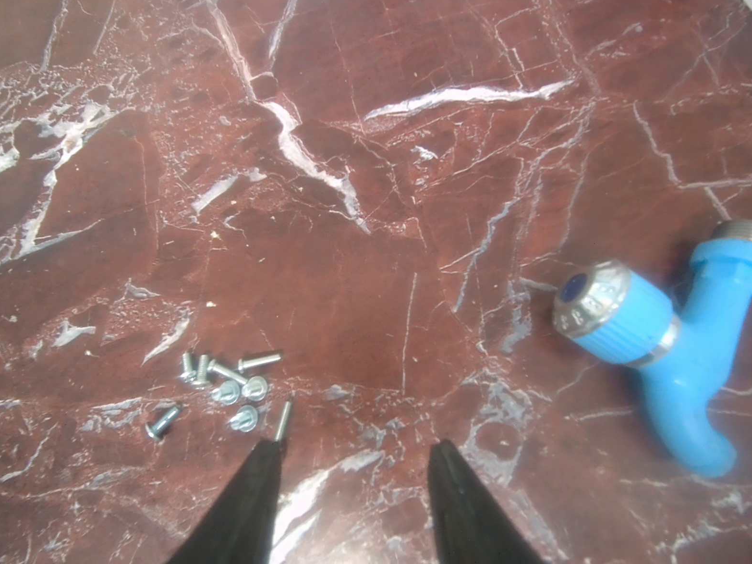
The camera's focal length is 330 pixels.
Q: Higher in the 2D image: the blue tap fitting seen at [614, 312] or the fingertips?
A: The blue tap fitting seen at [614, 312] is higher in the 2D image.
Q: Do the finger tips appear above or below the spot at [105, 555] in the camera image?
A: The finger tips appear above the spot at [105, 555] in the camera image.
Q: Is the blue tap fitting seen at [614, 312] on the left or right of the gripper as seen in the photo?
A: Looks like right.
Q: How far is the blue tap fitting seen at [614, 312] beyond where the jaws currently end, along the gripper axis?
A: Around 0.051 metres to go.
